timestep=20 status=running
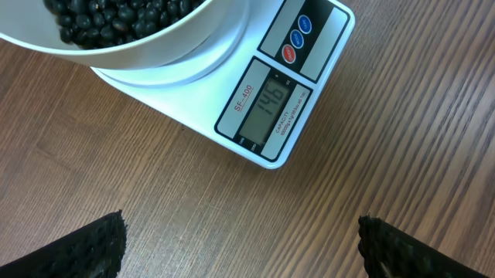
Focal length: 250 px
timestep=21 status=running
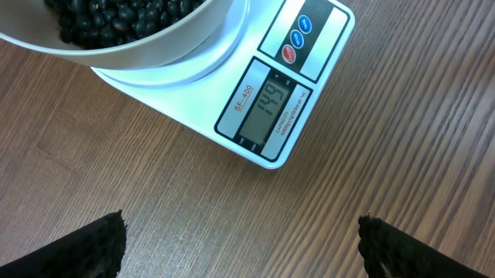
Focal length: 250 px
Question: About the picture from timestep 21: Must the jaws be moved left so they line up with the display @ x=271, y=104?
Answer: No

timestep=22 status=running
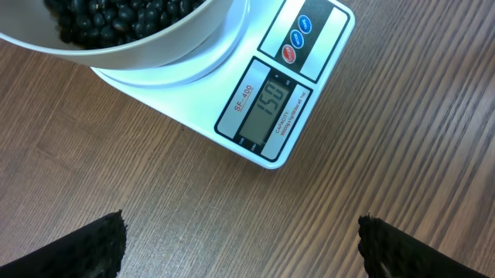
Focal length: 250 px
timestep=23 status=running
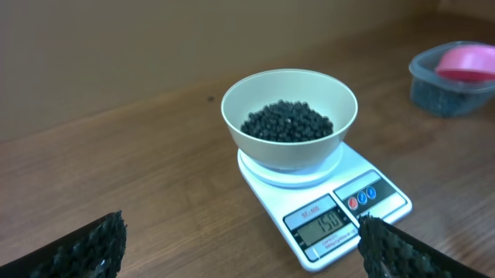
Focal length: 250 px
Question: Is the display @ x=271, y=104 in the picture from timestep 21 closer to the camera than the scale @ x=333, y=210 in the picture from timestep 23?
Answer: Yes

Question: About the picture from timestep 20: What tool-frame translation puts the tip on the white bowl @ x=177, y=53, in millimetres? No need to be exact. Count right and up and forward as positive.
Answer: [-42, +52, +88]

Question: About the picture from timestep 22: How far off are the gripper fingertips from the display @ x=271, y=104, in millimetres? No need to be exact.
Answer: 124

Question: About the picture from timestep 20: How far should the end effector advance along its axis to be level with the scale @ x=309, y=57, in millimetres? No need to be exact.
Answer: 144

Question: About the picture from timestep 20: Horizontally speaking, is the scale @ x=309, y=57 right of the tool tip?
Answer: Yes

